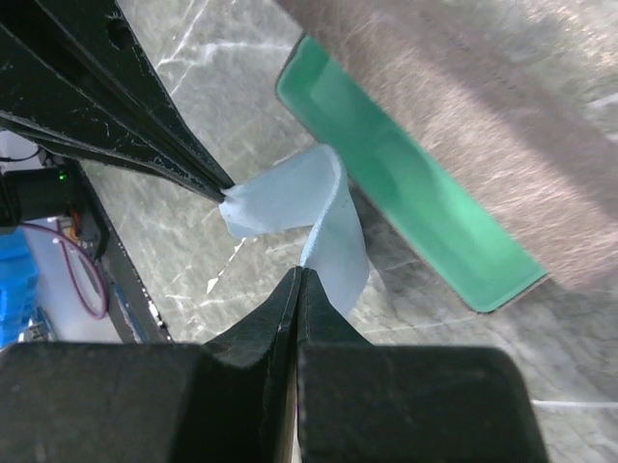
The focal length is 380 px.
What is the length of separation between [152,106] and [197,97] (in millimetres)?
174

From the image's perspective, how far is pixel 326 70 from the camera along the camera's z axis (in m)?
0.206

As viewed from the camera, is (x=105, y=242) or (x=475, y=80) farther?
(x=105, y=242)

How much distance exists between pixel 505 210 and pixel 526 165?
0.035ft

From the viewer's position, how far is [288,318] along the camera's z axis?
92 mm

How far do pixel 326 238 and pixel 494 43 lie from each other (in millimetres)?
105

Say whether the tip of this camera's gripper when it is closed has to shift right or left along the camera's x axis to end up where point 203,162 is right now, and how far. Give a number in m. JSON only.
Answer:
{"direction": "left", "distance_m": 0.040}

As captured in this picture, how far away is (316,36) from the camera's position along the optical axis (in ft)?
0.361

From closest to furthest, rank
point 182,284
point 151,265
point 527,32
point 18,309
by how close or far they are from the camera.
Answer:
point 527,32, point 182,284, point 151,265, point 18,309

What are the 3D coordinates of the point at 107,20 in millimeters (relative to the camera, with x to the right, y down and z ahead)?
(-60, -60, 108)

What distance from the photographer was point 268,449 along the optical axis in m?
0.069

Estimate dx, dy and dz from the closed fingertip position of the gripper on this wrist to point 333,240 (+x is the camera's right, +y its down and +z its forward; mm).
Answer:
(13, -14, 15)

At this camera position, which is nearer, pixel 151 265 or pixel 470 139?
pixel 470 139

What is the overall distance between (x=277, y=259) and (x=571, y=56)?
195 millimetres

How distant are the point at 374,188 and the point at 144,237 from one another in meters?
0.292

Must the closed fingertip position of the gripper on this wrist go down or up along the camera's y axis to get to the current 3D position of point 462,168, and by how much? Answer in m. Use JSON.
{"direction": "up", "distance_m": 0.033}

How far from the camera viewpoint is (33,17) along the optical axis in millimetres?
95

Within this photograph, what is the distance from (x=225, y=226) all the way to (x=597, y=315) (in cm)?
23.8

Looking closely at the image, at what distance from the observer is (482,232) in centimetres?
16.8

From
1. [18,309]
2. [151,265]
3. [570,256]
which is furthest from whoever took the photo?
[18,309]

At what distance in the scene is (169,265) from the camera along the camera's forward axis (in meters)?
0.370

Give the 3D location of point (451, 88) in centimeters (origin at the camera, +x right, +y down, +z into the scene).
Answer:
(3.1, -3.3, 8.7)

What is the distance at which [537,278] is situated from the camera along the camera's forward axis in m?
0.146

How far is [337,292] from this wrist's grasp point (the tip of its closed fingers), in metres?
0.031

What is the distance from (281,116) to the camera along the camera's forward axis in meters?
0.237

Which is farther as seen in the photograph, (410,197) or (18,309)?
(18,309)

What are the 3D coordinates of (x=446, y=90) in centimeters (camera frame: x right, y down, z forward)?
(3.0, -3.3, 8.8)
